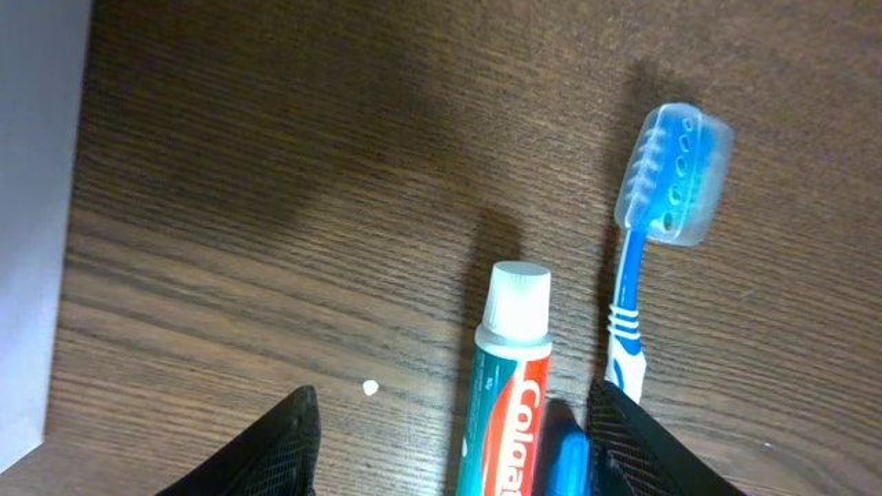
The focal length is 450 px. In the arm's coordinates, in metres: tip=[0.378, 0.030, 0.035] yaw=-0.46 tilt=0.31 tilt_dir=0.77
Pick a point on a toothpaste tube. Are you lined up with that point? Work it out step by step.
Toothpaste tube: at (513, 339)
Spot straight below the gripper: (422, 337)
Error right in the picture: about 0.023 m
Error up in the picture: about 0.005 m
Picture right, in the arm's axes = (cos(yaw), sin(yaw)) = (cos(-0.46), sin(-0.46)) = (0.896, -0.444)
Picture up, in the arm's axes = (-sin(yaw), cos(yaw)) = (0.444, 0.896)
Move = error right * picture right + error up * picture up = 0.023 * (0.896, -0.444) + 0.005 * (0.444, 0.896) = (0.023, -0.006) m
Target = tip + move = (0.378, 0.030) + (0.023, -0.006) = (0.401, 0.024) m
Distance to move = sqrt(0.023^2 + (-0.006)^2) = 0.024 m
Lined up (within 0.02 m)? 0.024 >= 0.02, so no
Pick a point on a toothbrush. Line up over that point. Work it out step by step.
Toothbrush: at (678, 164)
Spot straight below the gripper: (422, 337)
Error right in the picture: about 0.068 m
Error up in the picture: about 0.053 m
Picture right, in the arm's axes = (cos(yaw), sin(yaw)) = (cos(-0.46), sin(-0.46)) = (0.896, -0.444)
Picture up, in the arm's axes = (-sin(yaw), cos(yaw)) = (0.444, 0.896)
Move = error right * picture right + error up * picture up = 0.068 * (0.896, -0.444) + 0.053 * (0.444, 0.896) = (0.084, 0.017) m
Target = tip + move = (0.378, 0.030) + (0.084, 0.017) = (0.462, 0.047) m
Distance to move = sqrt(0.084^2 + 0.017^2) = 0.086 m
Lined up to begin with (within 0.02 m)? 0.086 >= 0.02, so no
